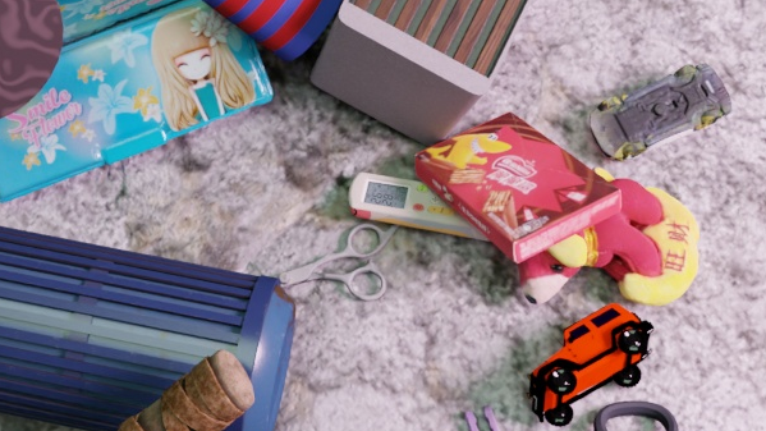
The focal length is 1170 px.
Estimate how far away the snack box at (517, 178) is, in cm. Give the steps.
Edges: (415, 156), (620, 206)
True span ≈ 15.1 cm
Span in pixels = √((620 - 415)² + (206 - 156)²) = 211 px
Distance from the camera = focal length · true span / span in pixels = 1170 · 15.1 / 211 = 83.7 cm
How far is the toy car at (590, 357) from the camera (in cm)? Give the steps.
Edges: (530, 397), (653, 326)
True span ≈ 9.9 cm
Span in pixels = √((653 - 530)² + (397 - 326)²) = 142 px
Distance from the camera = focal length · true span / span in pixels = 1170 · 9.9 / 142 = 81.6 cm
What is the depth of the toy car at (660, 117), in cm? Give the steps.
Edges: (594, 139), (724, 84)
True span ≈ 10.6 cm
Span in pixels = √((724 - 594)² + (139 - 84)²) = 141 px
Distance from the camera = focal length · true span / span in pixels = 1170 · 10.6 / 141 = 88.0 cm
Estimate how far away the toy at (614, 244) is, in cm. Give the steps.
Edges: (518, 266), (697, 266)
True span ≈ 12.9 cm
Span in pixels = 697 - 518 = 179 px
Distance from the camera = focal length · true span / span in pixels = 1170 · 12.9 / 179 = 84.3 cm
